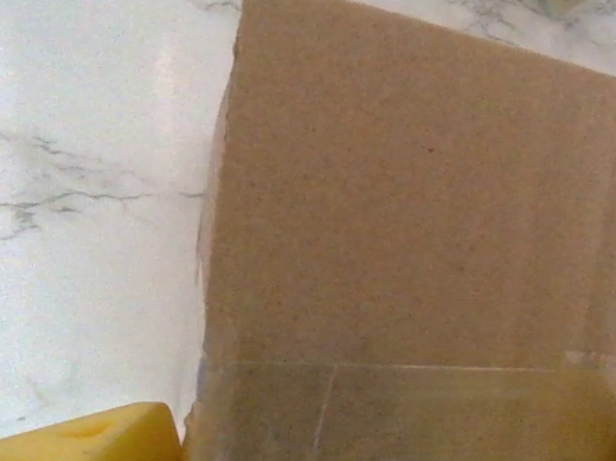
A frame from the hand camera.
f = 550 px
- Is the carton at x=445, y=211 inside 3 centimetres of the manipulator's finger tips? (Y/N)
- N
